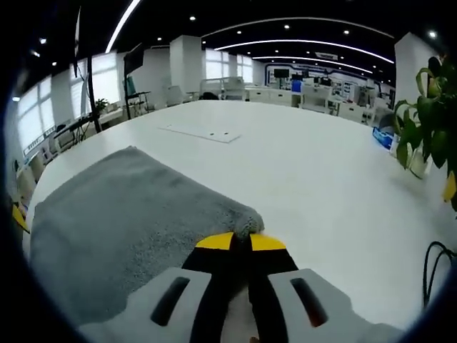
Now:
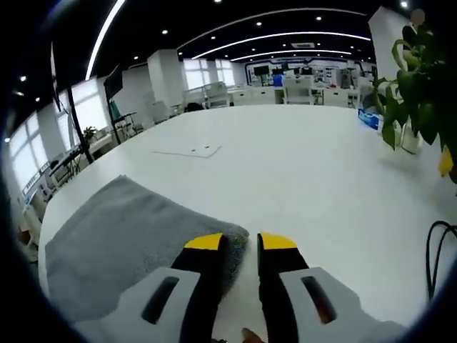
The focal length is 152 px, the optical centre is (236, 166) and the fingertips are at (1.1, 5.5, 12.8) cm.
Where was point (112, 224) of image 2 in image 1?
[116, 193]
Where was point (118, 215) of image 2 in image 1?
[125, 185]
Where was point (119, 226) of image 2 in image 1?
[124, 197]
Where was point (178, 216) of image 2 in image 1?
[194, 194]
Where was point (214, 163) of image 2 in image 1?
[233, 150]
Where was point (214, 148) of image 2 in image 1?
[233, 135]
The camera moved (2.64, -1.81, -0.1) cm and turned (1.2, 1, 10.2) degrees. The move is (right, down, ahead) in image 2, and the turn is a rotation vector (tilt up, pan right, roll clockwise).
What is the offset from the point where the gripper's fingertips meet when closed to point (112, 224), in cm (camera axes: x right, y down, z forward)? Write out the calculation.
Same point in image 1: (116, 193)
Lens distortion: too large to triangulate
Estimated depth ~ 16.8 cm
Right of the camera ~ -19.9 cm
Down from the camera ~ 9.4 cm
From the fingertips = (right, down, depth) - fingertips = (-19.9, 9.4, 16.8) - (1.1, 5.5, 12.8) = (-21.0, 3.9, 4.0) cm
Would closing now pinch that exact spot? no
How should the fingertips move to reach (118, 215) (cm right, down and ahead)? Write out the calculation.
Same point in image 1: (125, 185)
Lens distortion: too large to triangulate
Estimated depth ~ 18.6 cm
Right of the camera ~ -19.6 cm
Down from the camera ~ 8.2 cm
From the fingertips = (right, down, depth) - fingertips = (-19.6, 8.2, 18.6) - (1.1, 5.5, 12.8) = (-20.7, 2.7, 5.8) cm
Would closing now pinch that exact spot? no
